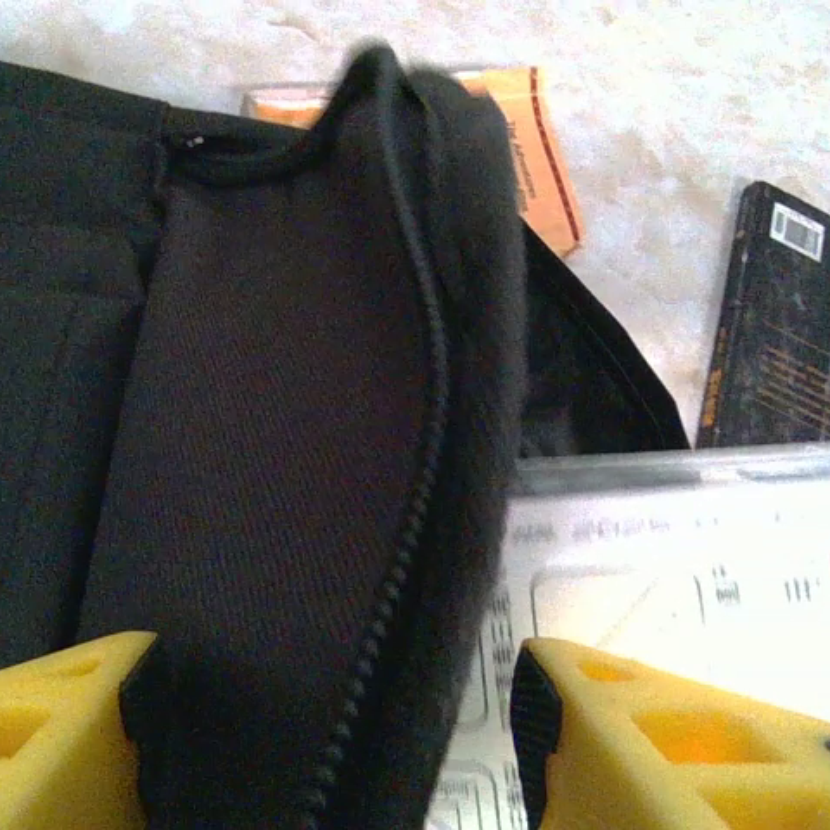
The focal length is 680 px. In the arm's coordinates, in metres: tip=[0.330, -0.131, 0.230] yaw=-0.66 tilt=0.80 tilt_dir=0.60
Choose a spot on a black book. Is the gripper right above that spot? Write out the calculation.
Black book: pixel (806, 353)
Going straight down, the gripper lands at: (188, 642)
Error right in the picture: about 0.357 m
Error up in the picture: about 0.167 m
Picture right, in the arm's axes = (cos(yaw), sin(yaw)) = (cos(-0.66), sin(-0.66)) = (0.790, -0.613)
Picture up, in the arm's axes = (-sin(yaw), cos(yaw)) = (0.613, 0.790)
Move = error right * picture right + error up * picture up = 0.357 * (0.790, -0.613) + 0.167 * (0.613, 0.790) = (0.384, -0.087) m
Goal = tip + move = (0.330, -0.131) + (0.384, -0.087) = (0.714, -0.218) m
Length of the move = sqrt(0.384^2 + (-0.087)^2) = 0.394 m
Lined up (within 0.02 m)? 0.394 >= 0.02, so no
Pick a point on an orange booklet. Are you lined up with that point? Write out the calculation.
Orange booklet: pixel (545, 194)
Going straight down, the gripper lands at: (188, 642)
Error right in the picture: about 0.177 m
Error up in the picture: about 0.239 m
Picture right, in the arm's axes = (cos(yaw), sin(yaw)) = (cos(-0.66), sin(-0.66)) = (0.790, -0.613)
Picture up, in the arm's axes = (-sin(yaw), cos(yaw)) = (0.613, 0.790)
Move = error right * picture right + error up * picture up = 0.177 * (0.790, -0.613) + 0.239 * (0.613, 0.790) = (0.286, 0.080) m
Goal = tip + move = (0.330, -0.131) + (0.286, 0.080) = (0.616, -0.051) m
Length of the move = sqrt(0.286^2 + 0.080^2) = 0.297 m
Lined up (within 0.02 m)? 0.297 >= 0.02, so no
